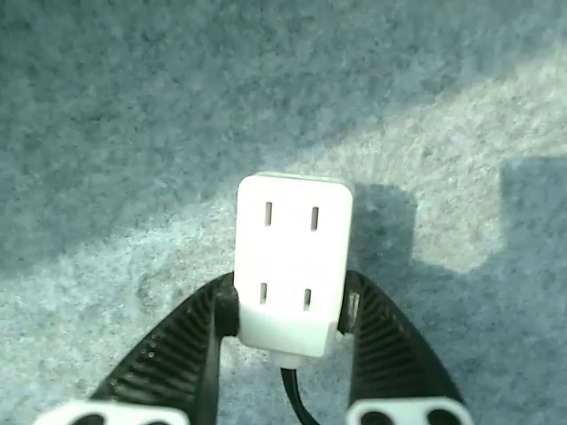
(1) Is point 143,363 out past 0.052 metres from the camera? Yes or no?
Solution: yes
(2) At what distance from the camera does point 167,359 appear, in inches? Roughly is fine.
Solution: about 4 inches
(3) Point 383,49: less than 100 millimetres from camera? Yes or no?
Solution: no
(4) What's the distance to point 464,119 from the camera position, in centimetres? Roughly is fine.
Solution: about 15 centimetres
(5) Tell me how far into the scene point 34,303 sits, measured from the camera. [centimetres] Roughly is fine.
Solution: about 18 centimetres
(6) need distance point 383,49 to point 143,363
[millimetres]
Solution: about 122 millimetres
